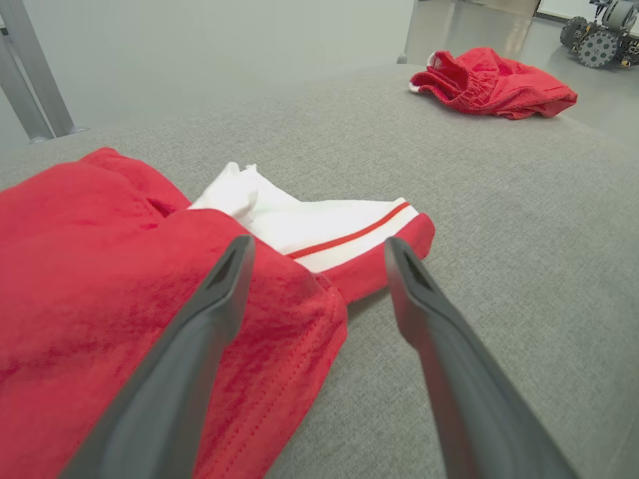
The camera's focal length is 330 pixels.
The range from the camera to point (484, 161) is 31 cm.
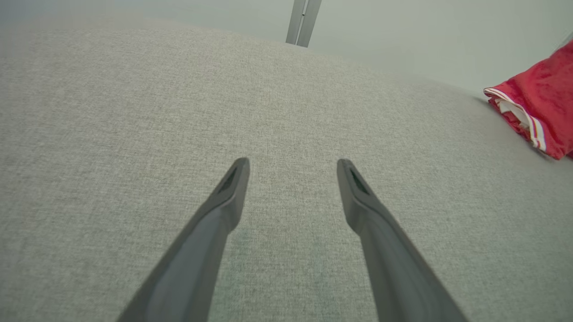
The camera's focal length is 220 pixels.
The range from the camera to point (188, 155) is 16 cm.
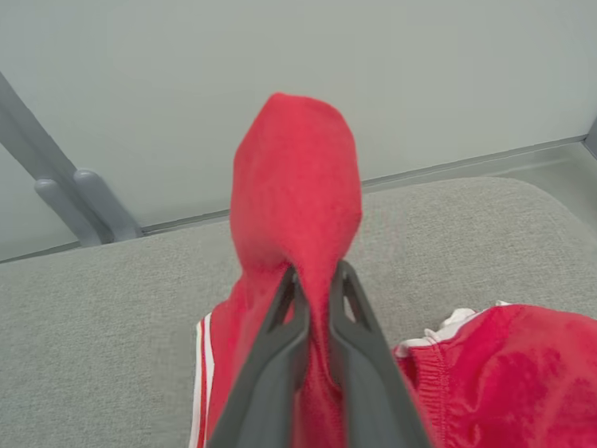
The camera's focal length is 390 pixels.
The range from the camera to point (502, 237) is 33 cm.
